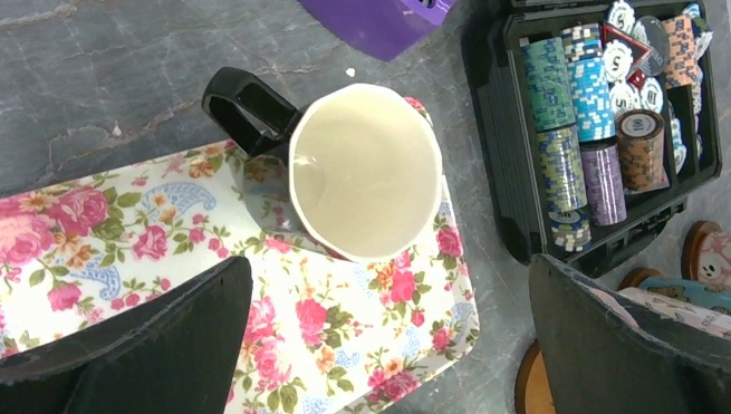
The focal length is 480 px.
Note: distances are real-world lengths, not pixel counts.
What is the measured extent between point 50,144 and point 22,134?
0.01 m

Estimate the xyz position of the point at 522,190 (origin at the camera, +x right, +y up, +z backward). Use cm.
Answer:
(12.8, 1.4, -38.6)

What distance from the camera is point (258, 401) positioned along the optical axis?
1.042ft

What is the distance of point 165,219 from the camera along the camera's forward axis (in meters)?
0.29

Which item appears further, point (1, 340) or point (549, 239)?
point (549, 239)

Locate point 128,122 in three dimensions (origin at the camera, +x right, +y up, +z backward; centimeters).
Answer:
(-13.3, 4.8, -28.0)

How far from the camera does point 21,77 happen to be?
10.02 inches

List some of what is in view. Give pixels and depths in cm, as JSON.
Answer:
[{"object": "black mug", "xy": [365, 170], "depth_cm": 24.7}, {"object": "blue mug", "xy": [711, 298], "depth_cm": 45.4}]

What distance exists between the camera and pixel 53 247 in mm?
261

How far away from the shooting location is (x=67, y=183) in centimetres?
25.1

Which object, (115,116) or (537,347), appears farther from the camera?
(537,347)

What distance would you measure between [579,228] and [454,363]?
15.5cm

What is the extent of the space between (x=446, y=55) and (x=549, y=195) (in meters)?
0.14

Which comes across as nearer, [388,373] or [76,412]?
[76,412]

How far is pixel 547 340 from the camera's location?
127mm

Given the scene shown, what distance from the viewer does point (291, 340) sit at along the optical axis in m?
0.33

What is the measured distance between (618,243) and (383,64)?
0.929 feet

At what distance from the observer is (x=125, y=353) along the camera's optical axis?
3.20 inches
